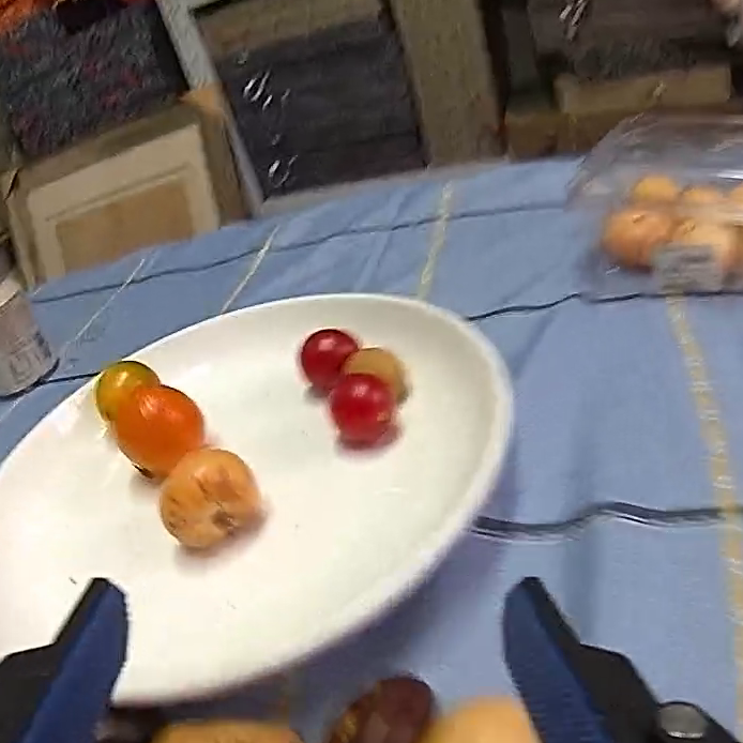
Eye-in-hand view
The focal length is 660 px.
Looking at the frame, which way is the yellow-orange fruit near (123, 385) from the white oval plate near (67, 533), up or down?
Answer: Up.
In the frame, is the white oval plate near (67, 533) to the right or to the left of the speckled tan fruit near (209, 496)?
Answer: Left.
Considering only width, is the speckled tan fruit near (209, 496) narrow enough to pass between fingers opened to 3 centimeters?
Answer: No.
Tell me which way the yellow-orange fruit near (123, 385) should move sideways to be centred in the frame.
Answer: Right.
